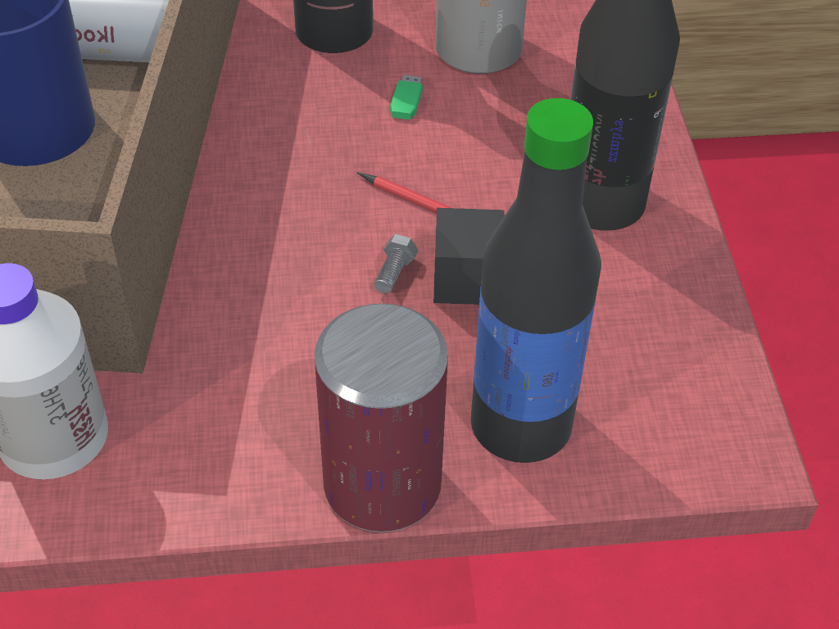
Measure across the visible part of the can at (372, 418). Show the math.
Actual span ≈ 6.3 cm
Edge pixels: (319, 418), (444, 418)
Span in pixels = 444 - 319 = 125 px
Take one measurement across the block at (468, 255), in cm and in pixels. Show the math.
Actual span ≈ 5.9 cm
Edge pixels: (467, 303), (470, 209)
Span in pixels = √((470 - 467)² + (303 - 209)²) = 94 px
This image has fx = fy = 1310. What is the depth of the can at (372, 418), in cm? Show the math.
Distance from the camera = focal length · actual span / span in pixels = 1310 · 6.3 / 125 = 66.0 cm
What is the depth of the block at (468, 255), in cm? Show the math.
Distance from the camera = focal length · actual span / span in pixels = 1310 · 5.9 / 94 = 82.2 cm
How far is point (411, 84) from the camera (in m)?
0.95
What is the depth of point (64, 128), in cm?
88.9
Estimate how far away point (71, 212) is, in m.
0.87
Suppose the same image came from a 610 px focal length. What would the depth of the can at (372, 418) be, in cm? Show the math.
Distance from the camera = focal length · actual span / span in pixels = 610 · 6.3 / 125 = 30.7 cm
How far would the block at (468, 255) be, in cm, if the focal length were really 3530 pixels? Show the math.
Distance from the camera = focal length · actual span / span in pixels = 3530 · 5.9 / 94 = 221.6 cm
